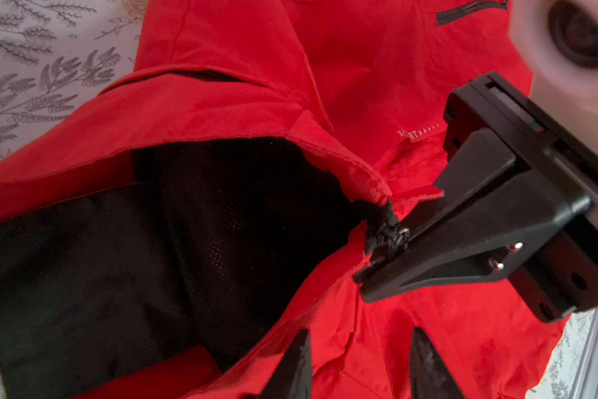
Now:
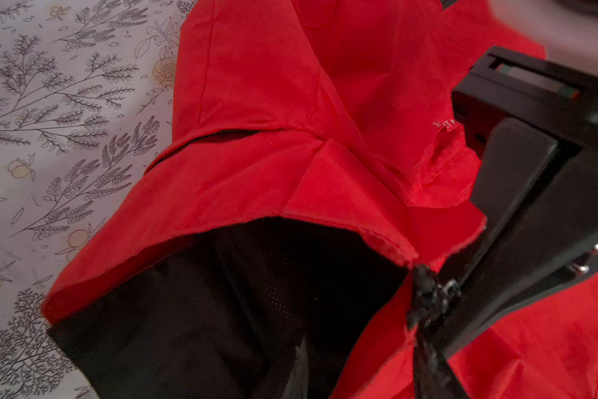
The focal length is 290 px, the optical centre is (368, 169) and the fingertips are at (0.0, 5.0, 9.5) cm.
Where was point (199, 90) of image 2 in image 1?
[176, 29]
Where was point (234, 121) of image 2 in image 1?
[217, 66]
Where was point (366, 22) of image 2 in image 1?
[362, 13]
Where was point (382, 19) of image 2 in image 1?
[377, 15]
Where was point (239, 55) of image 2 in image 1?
[224, 6]
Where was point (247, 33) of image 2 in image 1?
out of view
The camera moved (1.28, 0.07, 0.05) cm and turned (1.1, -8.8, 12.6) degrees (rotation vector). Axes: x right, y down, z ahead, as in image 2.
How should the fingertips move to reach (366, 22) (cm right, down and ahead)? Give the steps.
Same point in image 1: (362, 13)
Lens distortion: small, but non-square pixels can throw off triangulation
Estimated depth ≈ 28.5 cm
Right of the camera ≈ -0.1 cm
Down from the camera ≈ -13.6 cm
Offset = (right, down, depth) - fingertips = (-0.1, -13.6, 28.5) - (0.0, 5.0, 9.5) = (-0.1, -18.6, 19.0) cm
Between the fingers? no
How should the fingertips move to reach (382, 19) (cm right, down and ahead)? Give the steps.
Same point in image 1: (377, 15)
Lens distortion: small, but non-square pixels can throw off triangulation
Estimated depth ≈ 28.6 cm
Right of the camera ≈ 1.4 cm
Down from the camera ≈ -13.9 cm
Offset = (right, down, depth) - fingertips = (1.4, -13.9, 28.6) - (0.0, 5.0, 9.5) = (1.4, -18.9, 19.1) cm
Between the fingers? no
